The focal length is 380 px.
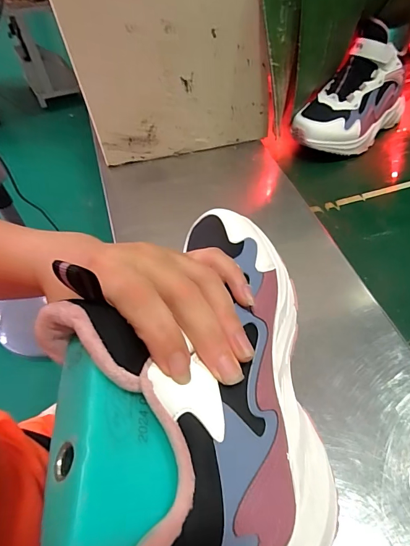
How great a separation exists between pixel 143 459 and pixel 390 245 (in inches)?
15.65

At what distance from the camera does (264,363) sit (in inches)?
8.68

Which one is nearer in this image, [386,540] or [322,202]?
[386,540]

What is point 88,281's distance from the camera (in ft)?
0.57

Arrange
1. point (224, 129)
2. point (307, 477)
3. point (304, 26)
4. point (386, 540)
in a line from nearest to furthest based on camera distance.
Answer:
point (307, 477) < point (386, 540) < point (304, 26) < point (224, 129)

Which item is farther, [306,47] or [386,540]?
[306,47]

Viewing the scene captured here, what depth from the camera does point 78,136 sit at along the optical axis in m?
2.16

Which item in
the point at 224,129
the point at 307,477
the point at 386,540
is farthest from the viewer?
the point at 224,129

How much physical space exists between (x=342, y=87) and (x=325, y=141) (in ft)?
0.32

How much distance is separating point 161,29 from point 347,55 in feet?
0.92

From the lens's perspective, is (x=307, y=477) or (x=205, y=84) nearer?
(x=307, y=477)

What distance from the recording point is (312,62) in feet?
1.72

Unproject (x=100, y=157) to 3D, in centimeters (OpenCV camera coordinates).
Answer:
(-13.1, -15.4, 56.4)

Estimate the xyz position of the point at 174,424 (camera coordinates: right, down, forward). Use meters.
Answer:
(-0.011, 0.068, 0.169)

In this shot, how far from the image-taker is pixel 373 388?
0.29 meters

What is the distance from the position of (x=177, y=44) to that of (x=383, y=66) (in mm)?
313

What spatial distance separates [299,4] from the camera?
464 millimetres

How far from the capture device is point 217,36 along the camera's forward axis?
1.576 feet

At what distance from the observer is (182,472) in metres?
0.16

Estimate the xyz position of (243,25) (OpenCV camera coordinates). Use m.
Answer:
(0.055, -0.297, 0.476)

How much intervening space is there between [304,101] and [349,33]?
0.350ft

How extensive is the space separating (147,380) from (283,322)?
12.2cm

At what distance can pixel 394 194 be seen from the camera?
1.675 feet
